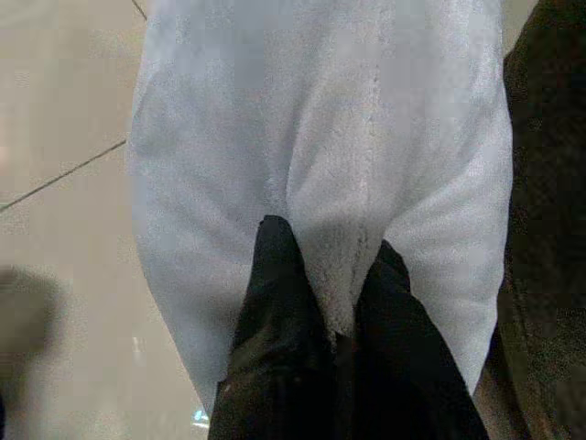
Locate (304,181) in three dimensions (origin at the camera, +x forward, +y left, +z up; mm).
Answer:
(73, -2, 7)

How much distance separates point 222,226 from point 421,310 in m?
0.06

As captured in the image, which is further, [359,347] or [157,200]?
[157,200]

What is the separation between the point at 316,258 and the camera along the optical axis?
67 mm

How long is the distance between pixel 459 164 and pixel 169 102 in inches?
3.31

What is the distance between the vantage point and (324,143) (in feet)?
0.24

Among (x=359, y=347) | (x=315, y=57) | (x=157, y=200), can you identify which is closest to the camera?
(x=359, y=347)

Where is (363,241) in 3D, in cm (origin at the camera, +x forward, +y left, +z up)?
(6.6, -1.2, -0.4)

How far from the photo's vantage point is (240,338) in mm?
61

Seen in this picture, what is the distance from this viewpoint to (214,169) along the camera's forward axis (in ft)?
0.34

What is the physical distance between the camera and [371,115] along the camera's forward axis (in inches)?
2.88

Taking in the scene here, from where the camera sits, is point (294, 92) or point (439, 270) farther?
point (439, 270)

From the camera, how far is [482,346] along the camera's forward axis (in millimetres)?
119

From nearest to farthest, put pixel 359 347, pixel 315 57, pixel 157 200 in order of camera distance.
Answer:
pixel 359 347 < pixel 315 57 < pixel 157 200

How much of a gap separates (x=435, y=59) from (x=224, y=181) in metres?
0.06

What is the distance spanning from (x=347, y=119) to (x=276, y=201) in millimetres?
28

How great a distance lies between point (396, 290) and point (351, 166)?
2.4 cm

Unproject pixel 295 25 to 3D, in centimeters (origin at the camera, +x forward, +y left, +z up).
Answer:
(8.4, 0.0, 4.3)

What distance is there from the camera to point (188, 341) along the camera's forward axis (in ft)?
0.34

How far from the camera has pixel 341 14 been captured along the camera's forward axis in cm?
7.8

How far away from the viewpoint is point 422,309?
0.06 meters

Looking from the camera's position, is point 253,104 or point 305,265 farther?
point 253,104

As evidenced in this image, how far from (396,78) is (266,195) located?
0.04 m
